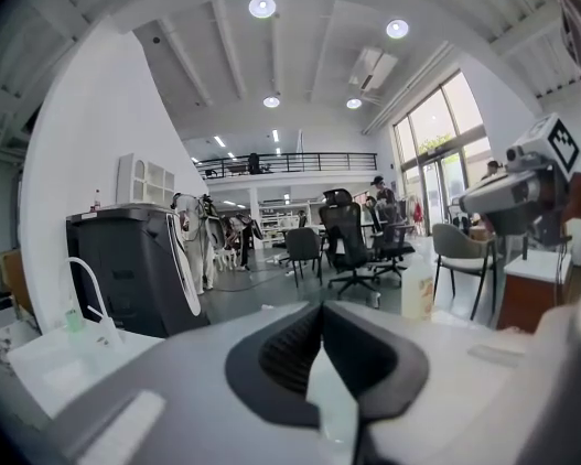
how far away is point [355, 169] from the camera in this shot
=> 5.82 meters
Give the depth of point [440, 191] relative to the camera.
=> 3.54 meters
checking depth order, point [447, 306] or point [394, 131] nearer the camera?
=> Point [447, 306]
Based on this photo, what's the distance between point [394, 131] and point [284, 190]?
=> 4.77 meters
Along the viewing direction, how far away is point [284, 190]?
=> 6.07 meters
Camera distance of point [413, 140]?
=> 4.03 meters
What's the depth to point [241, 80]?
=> 4.06 meters
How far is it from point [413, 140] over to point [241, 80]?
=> 5.96 meters
